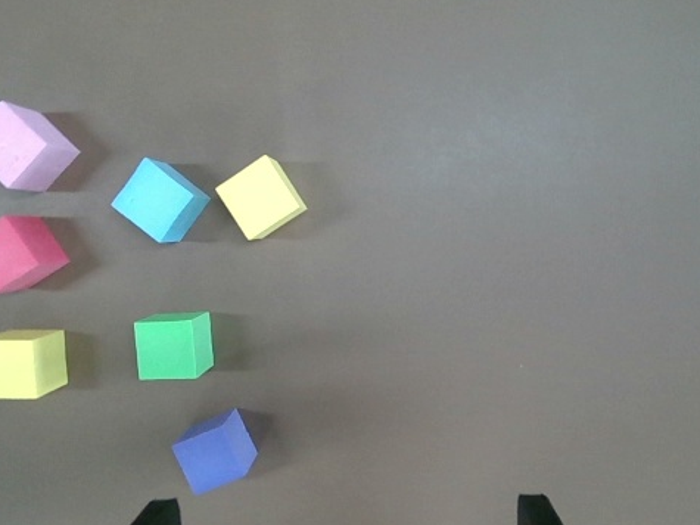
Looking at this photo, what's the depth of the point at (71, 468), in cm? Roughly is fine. About 67 cm
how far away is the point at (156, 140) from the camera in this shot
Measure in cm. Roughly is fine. About 64 cm
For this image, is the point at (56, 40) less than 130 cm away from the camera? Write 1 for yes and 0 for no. 1
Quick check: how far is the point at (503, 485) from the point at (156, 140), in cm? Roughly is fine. About 55 cm
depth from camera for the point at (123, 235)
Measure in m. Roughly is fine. About 0.65 m
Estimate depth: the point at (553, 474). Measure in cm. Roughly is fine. About 63 cm
